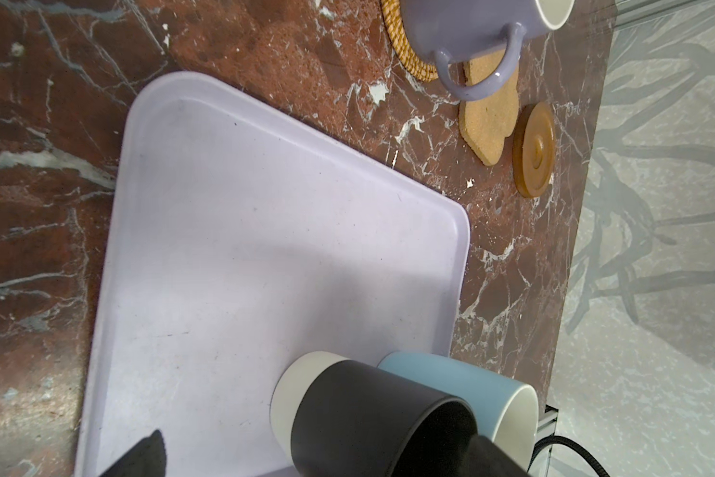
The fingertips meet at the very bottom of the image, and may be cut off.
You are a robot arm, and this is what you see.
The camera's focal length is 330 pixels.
Measured at the fingertips, my distance to the lilac mug at (461, 19) is 0.259 m.
Measured at the fingertips, my distance to the black mug at (375, 434) is 0.073 m.
Measured at the fingertips, my distance to the tan rattan coaster at (423, 71) is 0.285 m.
